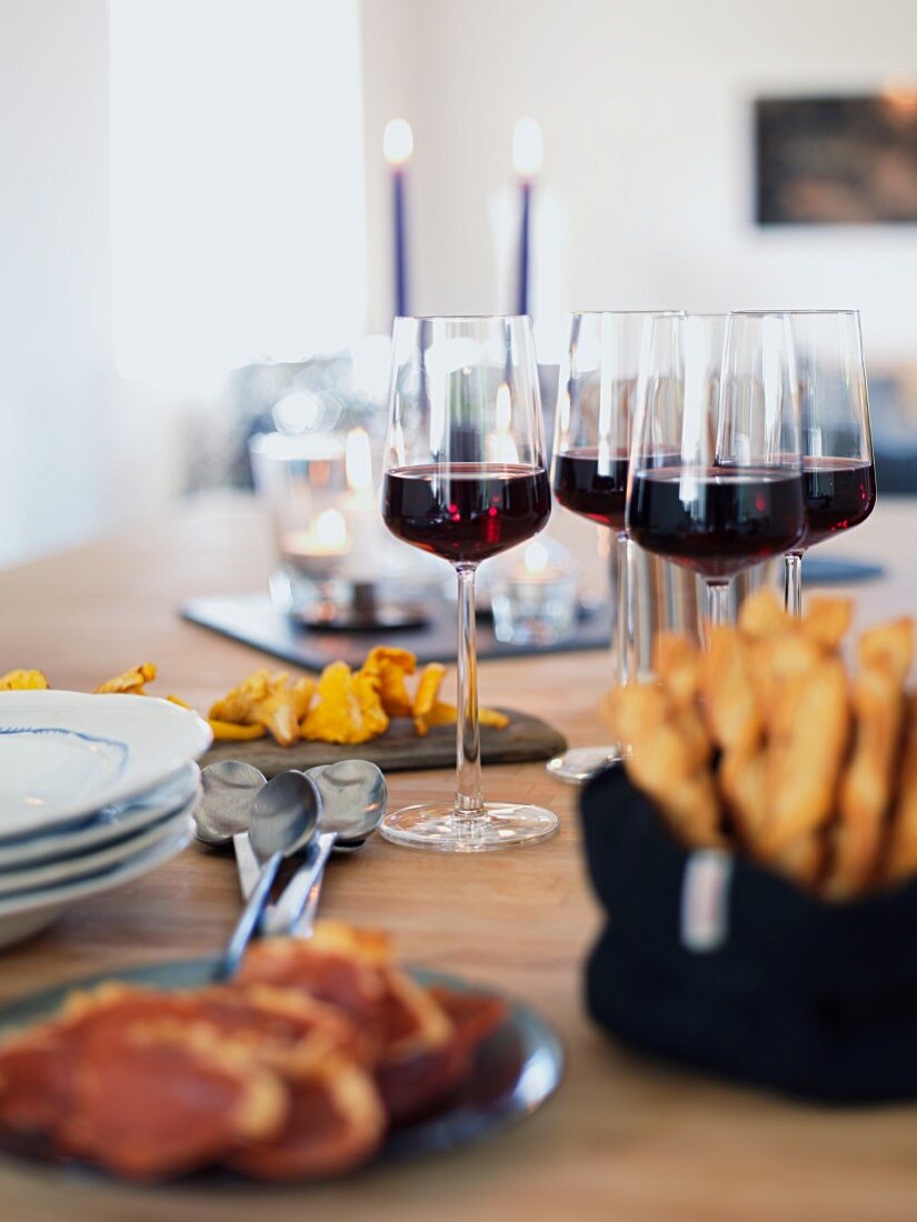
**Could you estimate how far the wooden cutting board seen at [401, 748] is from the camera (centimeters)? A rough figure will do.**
115

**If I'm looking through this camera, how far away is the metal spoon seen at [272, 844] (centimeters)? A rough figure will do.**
98

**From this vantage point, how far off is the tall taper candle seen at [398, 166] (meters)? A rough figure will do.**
1.65

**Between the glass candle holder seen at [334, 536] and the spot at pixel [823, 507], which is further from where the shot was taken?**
glass candle holder seen at [334, 536]

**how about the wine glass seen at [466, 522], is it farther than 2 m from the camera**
no

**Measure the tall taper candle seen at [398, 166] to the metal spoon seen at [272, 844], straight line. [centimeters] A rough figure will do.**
77

